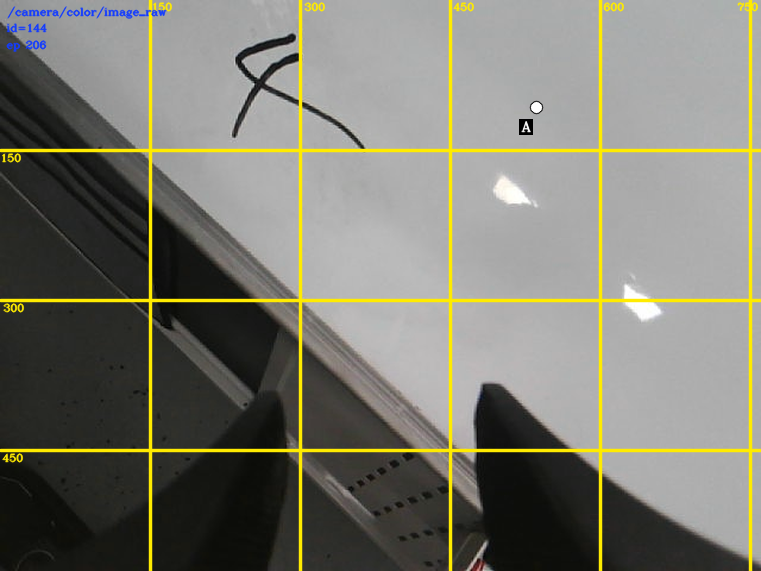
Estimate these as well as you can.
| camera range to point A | 28.1 centimeters. |
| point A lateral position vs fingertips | Right: 7.4 centimeters. |
